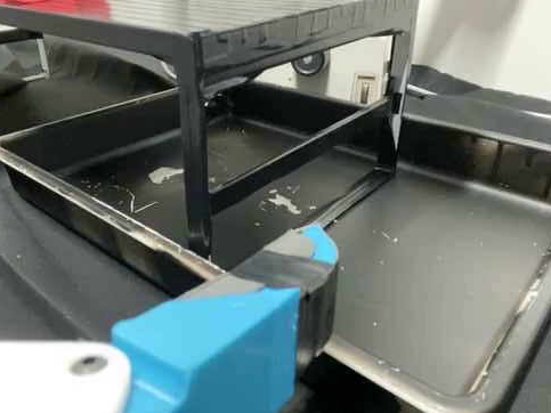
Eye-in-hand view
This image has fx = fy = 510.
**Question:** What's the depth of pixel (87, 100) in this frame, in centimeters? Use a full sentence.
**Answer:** The camera is separated from pixel (87, 100) by 59.2 cm.

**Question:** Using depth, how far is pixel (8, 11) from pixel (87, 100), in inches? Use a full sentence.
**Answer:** The real-world distance between pixel (8, 11) and pixel (87, 100) is approximately 12.5 in.

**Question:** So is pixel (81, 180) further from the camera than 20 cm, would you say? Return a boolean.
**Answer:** True

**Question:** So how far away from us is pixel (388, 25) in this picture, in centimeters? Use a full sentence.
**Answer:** The depth of pixel (388, 25) is 33.8 cm.

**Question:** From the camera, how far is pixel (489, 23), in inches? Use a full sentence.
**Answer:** The depth of pixel (489, 23) is 26.0 in.

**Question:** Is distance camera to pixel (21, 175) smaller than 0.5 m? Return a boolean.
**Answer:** True

